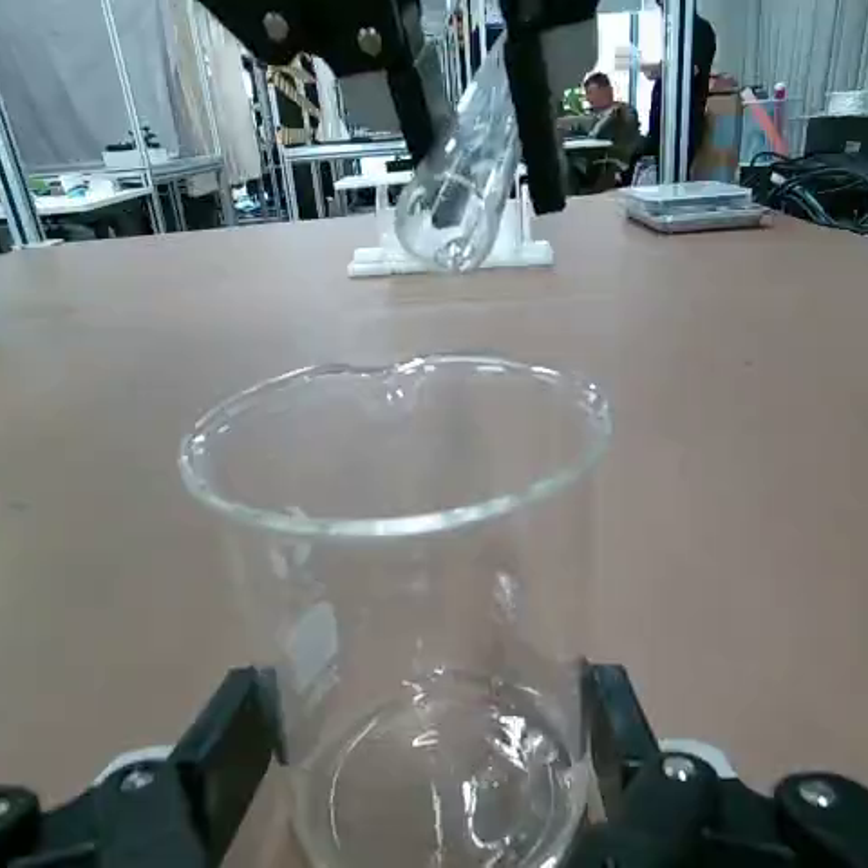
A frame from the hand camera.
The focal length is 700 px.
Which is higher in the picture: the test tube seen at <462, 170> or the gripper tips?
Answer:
The test tube seen at <462, 170>.
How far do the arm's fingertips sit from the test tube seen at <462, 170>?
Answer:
About 206 millimeters.
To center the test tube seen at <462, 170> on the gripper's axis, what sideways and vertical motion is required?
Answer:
4 millimeters to the right; 146 millimeters up.
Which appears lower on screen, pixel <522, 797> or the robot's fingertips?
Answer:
Pixel <522, 797>.
